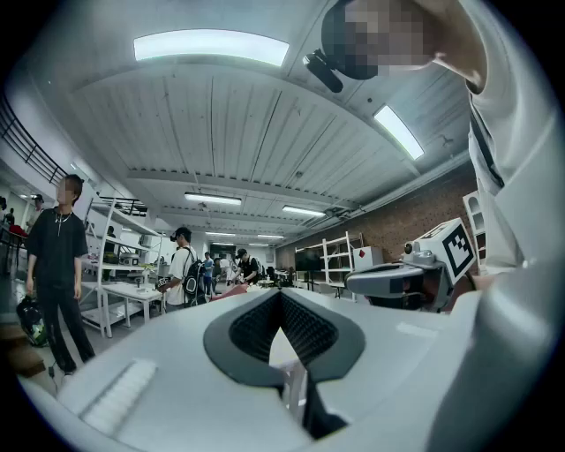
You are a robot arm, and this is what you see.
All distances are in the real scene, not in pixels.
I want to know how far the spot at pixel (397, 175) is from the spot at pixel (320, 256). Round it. around 11 feet
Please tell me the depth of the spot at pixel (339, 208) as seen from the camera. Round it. around 14 feet
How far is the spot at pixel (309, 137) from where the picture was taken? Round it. around 6 feet
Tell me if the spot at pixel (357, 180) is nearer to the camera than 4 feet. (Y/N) N
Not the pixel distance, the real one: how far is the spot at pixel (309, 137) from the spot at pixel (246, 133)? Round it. around 3 feet
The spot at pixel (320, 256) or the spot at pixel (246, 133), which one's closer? the spot at pixel (246, 133)
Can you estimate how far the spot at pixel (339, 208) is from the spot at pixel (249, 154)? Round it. around 11 feet
